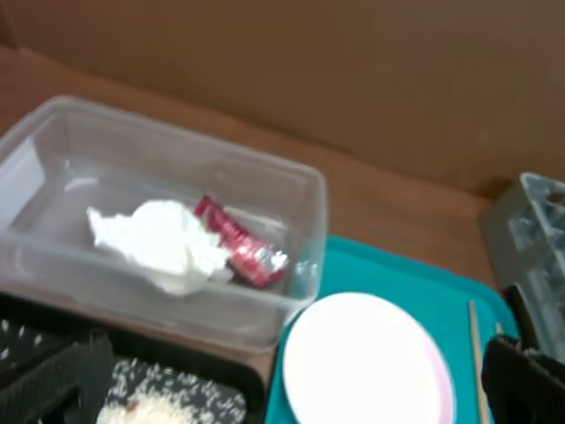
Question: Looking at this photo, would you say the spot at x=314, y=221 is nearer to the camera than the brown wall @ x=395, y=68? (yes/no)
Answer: Yes.

